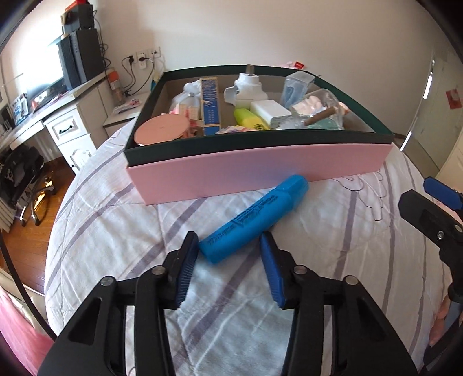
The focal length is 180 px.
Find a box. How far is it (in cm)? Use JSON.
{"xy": [255, 171], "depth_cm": 13.6}
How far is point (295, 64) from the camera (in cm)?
105.2
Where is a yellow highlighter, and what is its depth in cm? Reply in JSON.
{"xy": [249, 119], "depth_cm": 19.6}
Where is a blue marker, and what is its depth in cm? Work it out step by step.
Location: (255, 221)
Opposite edges: (247, 208), (264, 231)
Apparent span = sqrt((264 - 247)^2 + (231 - 208)^2) = 29 px
True span ≈ 1.9 cm
Distance from the camera = focal length * true span / apparent span = 180 * 1.9 / 29 = 11.8 cm
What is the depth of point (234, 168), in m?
0.130
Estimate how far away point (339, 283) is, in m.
0.065
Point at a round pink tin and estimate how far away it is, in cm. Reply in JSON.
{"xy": [161, 130], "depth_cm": 12.0}
